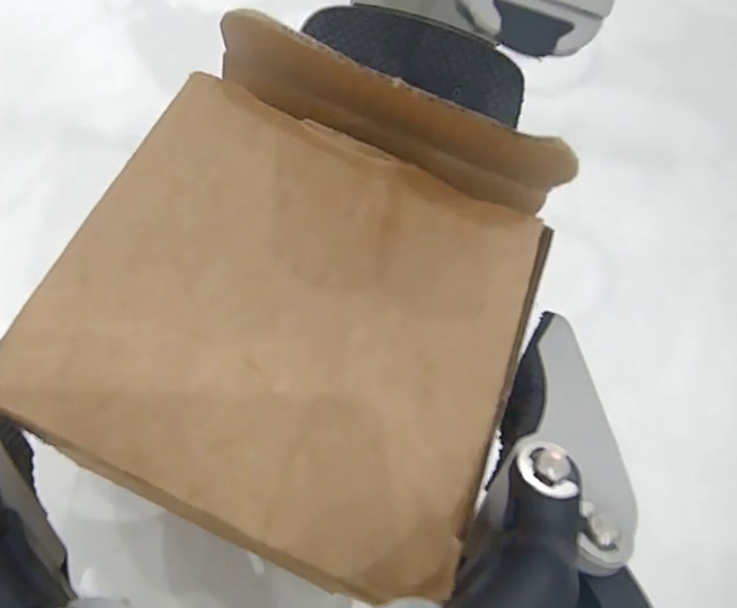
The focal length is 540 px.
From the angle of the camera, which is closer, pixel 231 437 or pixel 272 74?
pixel 231 437

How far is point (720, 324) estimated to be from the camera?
0.742 feet

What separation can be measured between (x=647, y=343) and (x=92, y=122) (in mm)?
221

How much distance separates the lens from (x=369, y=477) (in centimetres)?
8.6

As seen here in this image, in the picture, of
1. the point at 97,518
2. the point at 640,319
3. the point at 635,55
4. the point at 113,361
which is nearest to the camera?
the point at 113,361

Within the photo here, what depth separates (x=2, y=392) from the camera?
0.074 m

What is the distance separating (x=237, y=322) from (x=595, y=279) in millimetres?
169

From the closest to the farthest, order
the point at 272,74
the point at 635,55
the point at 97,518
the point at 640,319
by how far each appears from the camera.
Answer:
the point at 272,74 → the point at 97,518 → the point at 640,319 → the point at 635,55

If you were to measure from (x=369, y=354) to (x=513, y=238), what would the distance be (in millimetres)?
38

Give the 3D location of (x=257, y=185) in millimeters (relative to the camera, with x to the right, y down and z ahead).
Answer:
(-21, -22, 100)

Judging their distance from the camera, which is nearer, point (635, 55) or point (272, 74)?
point (272, 74)

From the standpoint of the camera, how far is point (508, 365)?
0.340 feet

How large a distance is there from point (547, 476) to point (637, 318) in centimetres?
14.7

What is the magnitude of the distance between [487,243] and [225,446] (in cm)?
6.1

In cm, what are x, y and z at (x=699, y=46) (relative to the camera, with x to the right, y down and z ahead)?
(17.0, -13.3, 30.3)

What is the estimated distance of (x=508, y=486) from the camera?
0.288 feet

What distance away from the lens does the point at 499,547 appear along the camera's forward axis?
0.079 meters

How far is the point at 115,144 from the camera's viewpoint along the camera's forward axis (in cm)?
18.9

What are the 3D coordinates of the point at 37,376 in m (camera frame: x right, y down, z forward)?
(-0.051, 0.012, 0.077)

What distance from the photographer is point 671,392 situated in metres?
0.207

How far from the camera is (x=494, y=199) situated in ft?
0.364

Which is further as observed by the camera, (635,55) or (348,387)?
(635,55)

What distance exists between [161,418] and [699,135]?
0.281m
